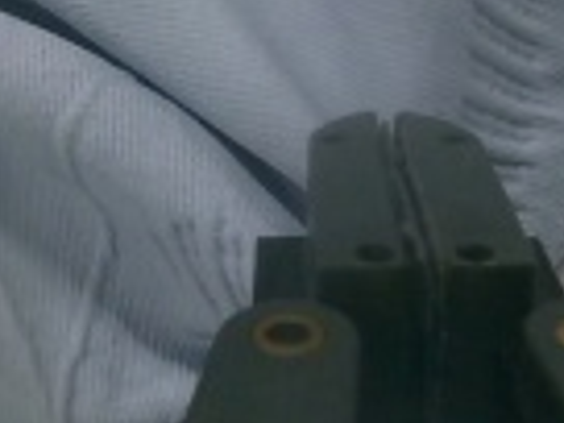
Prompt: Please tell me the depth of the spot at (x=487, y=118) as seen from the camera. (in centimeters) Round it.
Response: around 14 cm

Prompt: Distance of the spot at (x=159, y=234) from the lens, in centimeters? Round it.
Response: around 13 cm

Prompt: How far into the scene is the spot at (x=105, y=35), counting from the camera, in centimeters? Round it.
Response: around 15 cm

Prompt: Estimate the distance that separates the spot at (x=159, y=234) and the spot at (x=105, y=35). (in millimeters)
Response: around 40 mm

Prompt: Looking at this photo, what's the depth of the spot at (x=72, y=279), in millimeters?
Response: around 138 mm

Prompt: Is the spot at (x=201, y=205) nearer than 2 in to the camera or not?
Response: no

